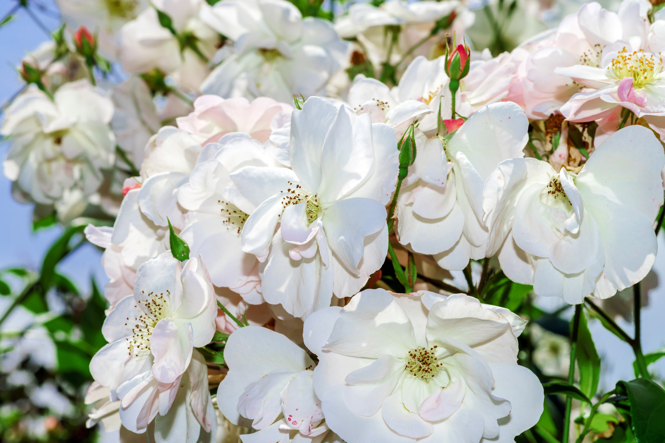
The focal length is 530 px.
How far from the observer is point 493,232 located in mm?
291

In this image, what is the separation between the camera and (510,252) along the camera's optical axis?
0.31 m

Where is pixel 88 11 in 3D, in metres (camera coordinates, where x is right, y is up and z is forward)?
(-0.34, 0.29, 0.74)

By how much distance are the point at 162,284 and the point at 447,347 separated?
0.56ft

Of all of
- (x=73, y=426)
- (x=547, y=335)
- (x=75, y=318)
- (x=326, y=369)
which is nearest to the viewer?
(x=326, y=369)

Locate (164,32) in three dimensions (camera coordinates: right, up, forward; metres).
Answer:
(-0.21, 0.23, 0.66)

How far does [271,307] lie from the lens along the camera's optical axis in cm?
32

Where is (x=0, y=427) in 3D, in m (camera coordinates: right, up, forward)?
(-1.33, -0.82, 2.13)

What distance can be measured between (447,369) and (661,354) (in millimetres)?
260

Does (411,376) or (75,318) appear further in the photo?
(75,318)

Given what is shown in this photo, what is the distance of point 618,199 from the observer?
297 millimetres

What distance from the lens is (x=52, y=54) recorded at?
89 centimetres

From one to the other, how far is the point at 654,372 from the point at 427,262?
512 millimetres

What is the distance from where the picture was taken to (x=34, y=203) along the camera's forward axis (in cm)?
83

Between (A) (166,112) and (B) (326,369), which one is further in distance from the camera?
(A) (166,112)

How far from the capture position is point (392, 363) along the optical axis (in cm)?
28

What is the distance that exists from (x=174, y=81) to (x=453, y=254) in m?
0.57

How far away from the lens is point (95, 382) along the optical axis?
372 millimetres

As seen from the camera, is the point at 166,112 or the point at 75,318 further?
the point at 75,318

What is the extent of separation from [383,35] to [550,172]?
0.48 metres

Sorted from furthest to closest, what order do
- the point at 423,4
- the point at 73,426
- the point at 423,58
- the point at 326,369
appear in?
1. the point at 73,426
2. the point at 423,4
3. the point at 423,58
4. the point at 326,369

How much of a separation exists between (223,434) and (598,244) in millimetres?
298

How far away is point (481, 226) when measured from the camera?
12.1 inches
